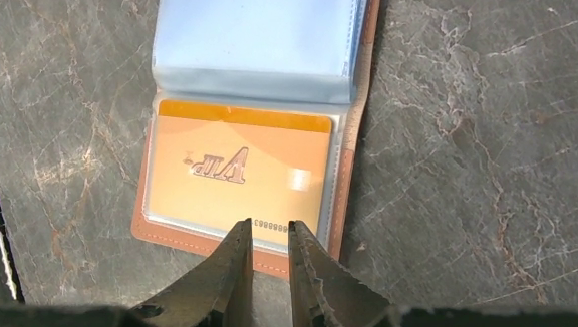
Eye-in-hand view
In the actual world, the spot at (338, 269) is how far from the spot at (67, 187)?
20.0 cm.
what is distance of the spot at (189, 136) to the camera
19.6 cm.
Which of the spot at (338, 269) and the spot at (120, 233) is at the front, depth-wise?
The spot at (338, 269).
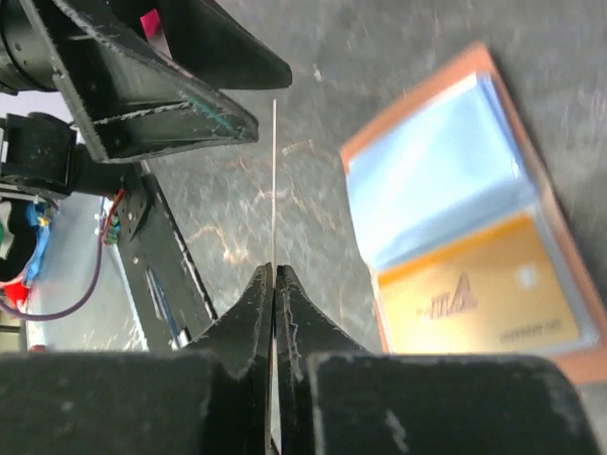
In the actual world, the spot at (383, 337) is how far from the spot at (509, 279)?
8.1 cm.
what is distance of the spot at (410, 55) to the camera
25.7 cm.
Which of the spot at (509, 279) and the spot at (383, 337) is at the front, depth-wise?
The spot at (509, 279).
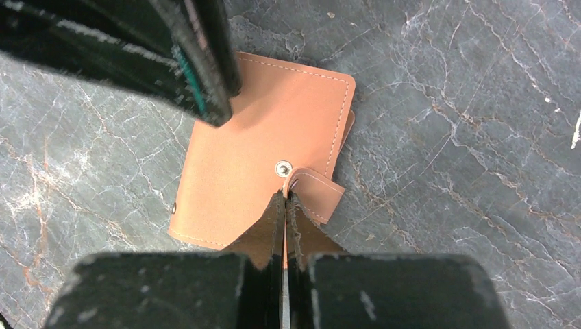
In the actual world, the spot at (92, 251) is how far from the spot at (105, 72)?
14.0 cm.
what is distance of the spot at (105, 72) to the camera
10.6 cm.
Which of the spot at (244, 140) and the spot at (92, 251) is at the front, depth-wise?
The spot at (244, 140).
